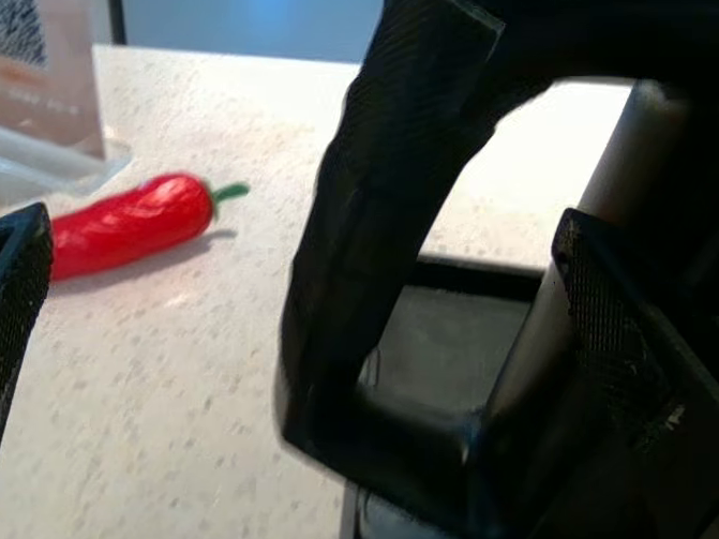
The photo places the loop handle at <375, 224> at a depth of 124 millimetres.
Along the optical axis, the surface at <31, 13> is offset behind the surface at <712, 33> by 213 millimetres.
The surface at <457, 91> is at a depth of 107 millimetres.
